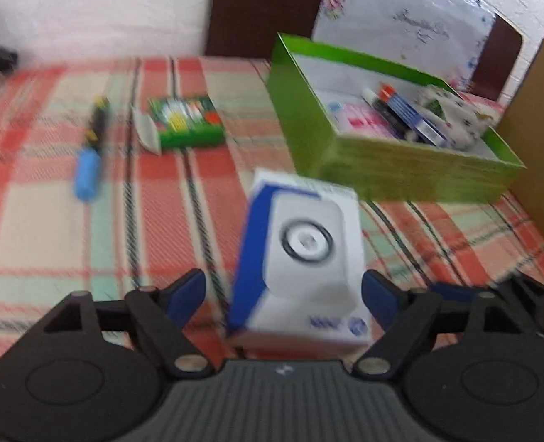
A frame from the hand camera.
Question: From where the camera sits, does the point at 214,160 lie nearer than the point at 67,69? Yes or no?
Answer: yes

Question: How far away does the point at 483,67 sit from the point where this was shot? I need it in centimeters. Roughly is fine.
Answer: 59

Question: Tell me which of the point at 23,182 and the point at 408,349 sits nearer to the lens.
Answer: point at 408,349

